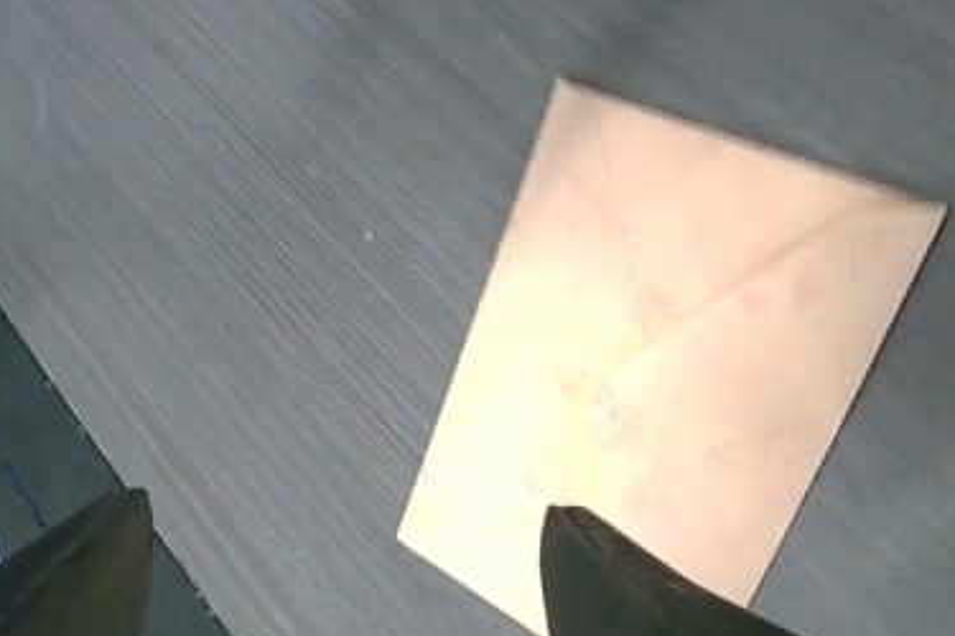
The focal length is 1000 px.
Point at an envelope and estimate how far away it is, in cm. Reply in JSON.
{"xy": [693, 296], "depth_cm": 27.3}
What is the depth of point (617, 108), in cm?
28.2
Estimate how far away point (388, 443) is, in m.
0.35
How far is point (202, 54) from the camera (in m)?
0.38
